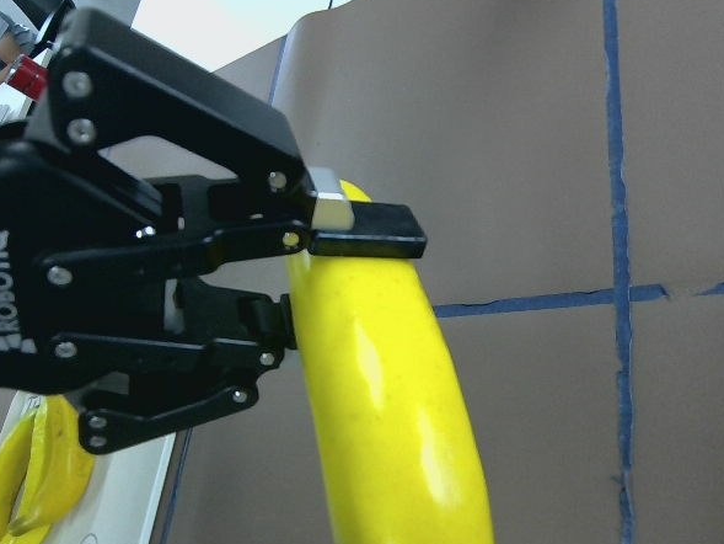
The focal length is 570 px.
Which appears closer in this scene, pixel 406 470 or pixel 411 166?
pixel 406 470

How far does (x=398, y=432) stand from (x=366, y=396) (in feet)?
0.04

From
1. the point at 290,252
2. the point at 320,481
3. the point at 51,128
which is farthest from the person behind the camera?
the point at 320,481

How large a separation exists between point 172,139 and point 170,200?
26 millimetres

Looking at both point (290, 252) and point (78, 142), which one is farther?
point (290, 252)

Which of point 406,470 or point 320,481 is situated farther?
point 320,481

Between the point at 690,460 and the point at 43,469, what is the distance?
600mm

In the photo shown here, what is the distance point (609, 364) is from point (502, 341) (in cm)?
7.2

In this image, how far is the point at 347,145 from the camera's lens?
0.57 meters

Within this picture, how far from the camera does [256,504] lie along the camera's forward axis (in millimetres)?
467

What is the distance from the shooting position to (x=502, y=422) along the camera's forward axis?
36.5 cm

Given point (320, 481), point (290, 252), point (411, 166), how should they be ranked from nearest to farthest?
point (290, 252), point (320, 481), point (411, 166)

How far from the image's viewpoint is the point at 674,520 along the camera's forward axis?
0.29 meters

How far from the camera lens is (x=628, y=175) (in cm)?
37.5

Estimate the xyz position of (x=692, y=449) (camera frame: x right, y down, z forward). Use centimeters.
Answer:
(17.5, 9.4, 29.5)

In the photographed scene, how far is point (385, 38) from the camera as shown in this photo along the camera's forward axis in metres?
0.60

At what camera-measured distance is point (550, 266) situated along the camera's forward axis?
1.266ft

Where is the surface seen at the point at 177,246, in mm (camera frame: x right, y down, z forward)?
(-46, -6, 144)

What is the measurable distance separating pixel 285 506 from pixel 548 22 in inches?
17.60

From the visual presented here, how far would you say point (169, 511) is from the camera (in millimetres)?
527

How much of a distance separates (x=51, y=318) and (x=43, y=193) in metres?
0.04

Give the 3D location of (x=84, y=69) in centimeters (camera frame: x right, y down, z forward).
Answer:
(-5.7, -4.2, 11.8)

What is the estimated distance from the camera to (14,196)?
0.13 meters
